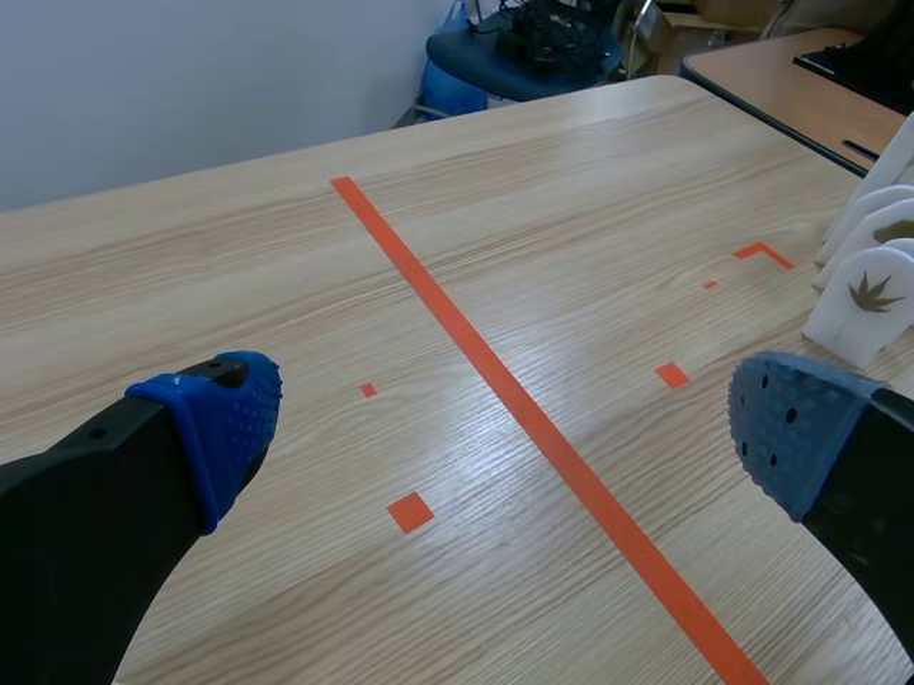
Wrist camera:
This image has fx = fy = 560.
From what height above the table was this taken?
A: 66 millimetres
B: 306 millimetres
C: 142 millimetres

B

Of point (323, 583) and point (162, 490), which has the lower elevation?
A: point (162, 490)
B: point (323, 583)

B

